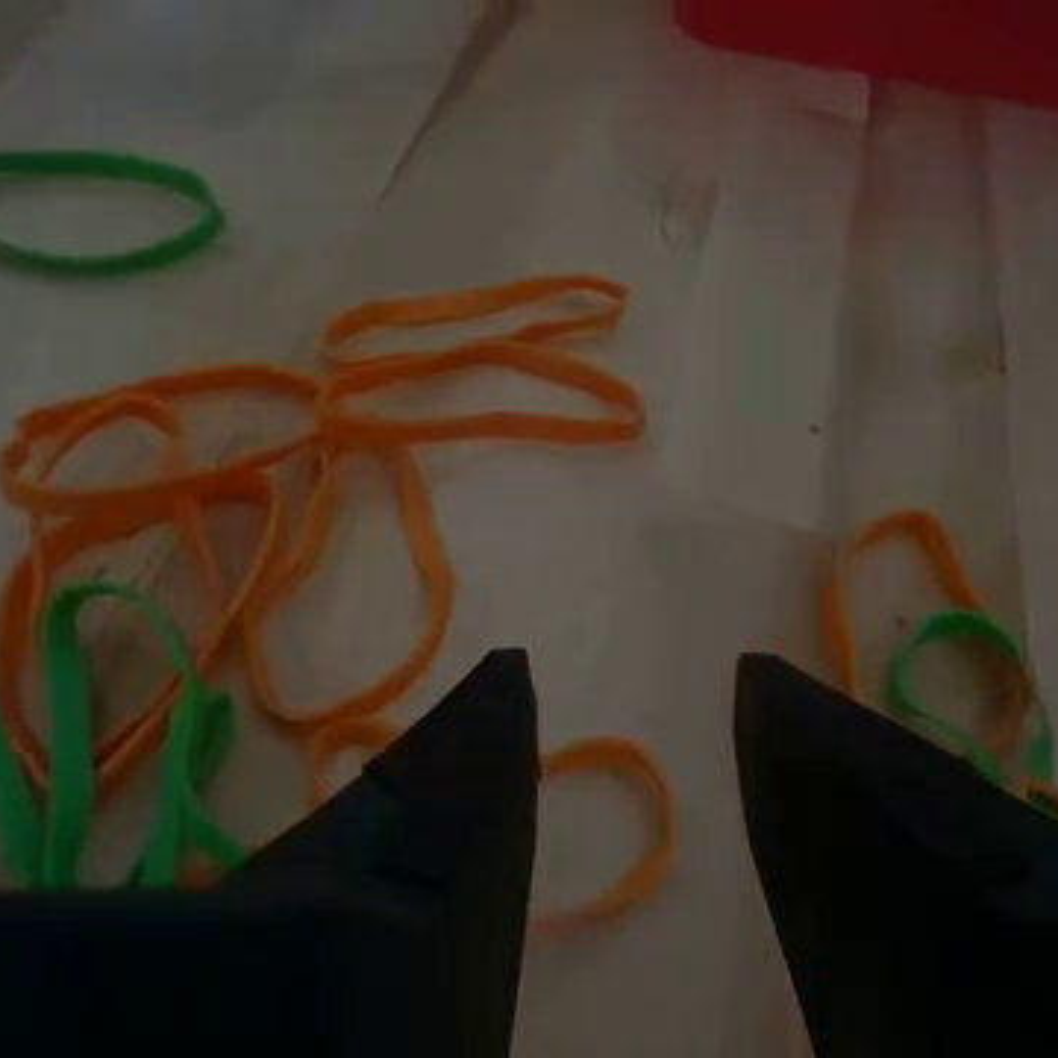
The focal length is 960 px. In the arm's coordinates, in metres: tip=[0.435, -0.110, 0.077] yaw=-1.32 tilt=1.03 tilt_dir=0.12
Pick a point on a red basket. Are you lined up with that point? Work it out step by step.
Red basket: pixel (1015, 48)
Where the gripper would land if lowered straight down: (528, 901)
Error right in the picture ~ 0.167 m
Error up in the picture ~ 0.299 m
Picture right, in the arm's axes = (cos(yaw), sin(yaw)) = (cos(-1.32), sin(-1.32)) = (0.248, -0.969)
Picture up, in the arm's axes = (-sin(yaw), cos(yaw)) = (0.969, 0.248)
Move = error right * picture right + error up * picture up = 0.167 * (0.248, -0.969) + 0.299 * (0.969, 0.248) = (0.331, -0.088) m
Goal = tip + move = (0.435, -0.110) + (0.331, -0.088) = (0.766, -0.198) m
Length of the move = sqrt(0.331**2 + (-0.088)**2) = 0.342 m
Lined up (within 0.02 m)? 0.342 >= 0.02, so no
